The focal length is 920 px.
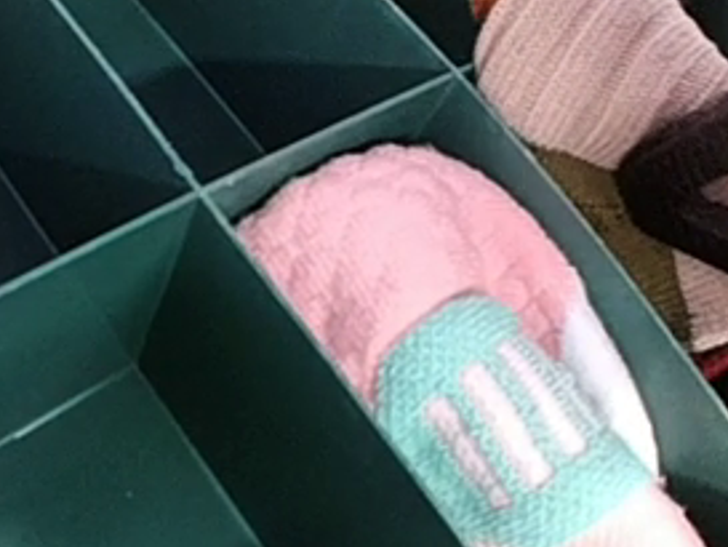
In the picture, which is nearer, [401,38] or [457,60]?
[401,38]

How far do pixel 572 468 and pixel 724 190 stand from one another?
6.2 cm

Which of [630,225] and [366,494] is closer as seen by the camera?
[366,494]

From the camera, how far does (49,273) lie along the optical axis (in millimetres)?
121

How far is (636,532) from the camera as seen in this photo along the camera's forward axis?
0.137 meters

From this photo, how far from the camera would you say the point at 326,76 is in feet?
0.636

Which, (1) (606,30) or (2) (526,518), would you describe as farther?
(1) (606,30)

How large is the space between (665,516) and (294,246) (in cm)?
7.4

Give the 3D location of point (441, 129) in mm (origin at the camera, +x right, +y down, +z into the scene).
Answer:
(15, -27, 171)

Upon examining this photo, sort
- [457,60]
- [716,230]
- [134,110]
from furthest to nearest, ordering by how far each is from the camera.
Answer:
[457,60], [716,230], [134,110]

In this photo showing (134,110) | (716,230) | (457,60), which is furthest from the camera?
(457,60)

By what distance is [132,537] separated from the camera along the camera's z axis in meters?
0.170

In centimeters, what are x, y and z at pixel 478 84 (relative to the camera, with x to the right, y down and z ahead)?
(2.3, -3.7, 17.5)

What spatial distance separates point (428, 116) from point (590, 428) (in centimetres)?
6.4

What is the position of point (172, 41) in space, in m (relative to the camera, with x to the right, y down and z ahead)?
(-0.049, -0.062, 0.232)

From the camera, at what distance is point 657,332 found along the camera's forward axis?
0.523ft

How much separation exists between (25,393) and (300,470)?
5.2 centimetres

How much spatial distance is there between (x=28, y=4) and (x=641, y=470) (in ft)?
0.426

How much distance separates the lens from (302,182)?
0.497 ft

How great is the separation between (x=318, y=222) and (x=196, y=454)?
6.3 cm

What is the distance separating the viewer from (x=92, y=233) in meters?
0.173

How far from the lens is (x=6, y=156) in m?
0.191

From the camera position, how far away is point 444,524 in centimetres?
12.4
